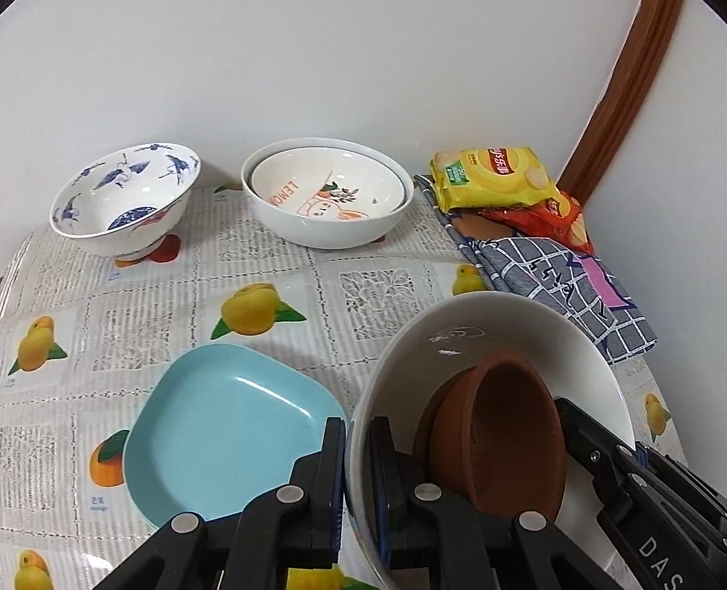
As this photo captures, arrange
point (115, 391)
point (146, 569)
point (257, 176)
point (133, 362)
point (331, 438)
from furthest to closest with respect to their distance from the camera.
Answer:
1. point (257, 176)
2. point (133, 362)
3. point (115, 391)
4. point (331, 438)
5. point (146, 569)

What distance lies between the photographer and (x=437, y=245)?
43.1 centimetres

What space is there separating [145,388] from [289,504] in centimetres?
23.9

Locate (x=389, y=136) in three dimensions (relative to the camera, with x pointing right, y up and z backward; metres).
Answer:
(0.039, 0.239, -0.469)

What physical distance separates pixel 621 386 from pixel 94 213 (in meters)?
0.710

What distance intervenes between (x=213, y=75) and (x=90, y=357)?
34.1 cm

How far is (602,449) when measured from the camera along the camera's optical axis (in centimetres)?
9.9

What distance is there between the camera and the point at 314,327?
31.1cm

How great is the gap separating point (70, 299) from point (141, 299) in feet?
0.316

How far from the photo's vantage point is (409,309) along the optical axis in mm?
351

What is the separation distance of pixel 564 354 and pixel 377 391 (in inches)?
3.64

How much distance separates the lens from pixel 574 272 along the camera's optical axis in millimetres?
406

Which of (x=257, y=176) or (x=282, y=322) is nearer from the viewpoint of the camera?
(x=282, y=322)

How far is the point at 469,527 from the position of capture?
0.058 metres

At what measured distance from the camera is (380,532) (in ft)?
0.217

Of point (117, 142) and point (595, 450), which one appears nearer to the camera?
point (595, 450)

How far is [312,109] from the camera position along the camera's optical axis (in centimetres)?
40.3

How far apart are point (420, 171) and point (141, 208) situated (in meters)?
0.418

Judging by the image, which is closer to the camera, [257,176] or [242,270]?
[242,270]

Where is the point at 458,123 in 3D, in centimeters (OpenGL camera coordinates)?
(14.9, 27.7, -48.0)

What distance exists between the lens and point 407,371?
0.396 feet

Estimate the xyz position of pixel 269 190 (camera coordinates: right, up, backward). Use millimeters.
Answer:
(-112, 129, -391)

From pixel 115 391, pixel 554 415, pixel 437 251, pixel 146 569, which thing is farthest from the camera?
pixel 437 251
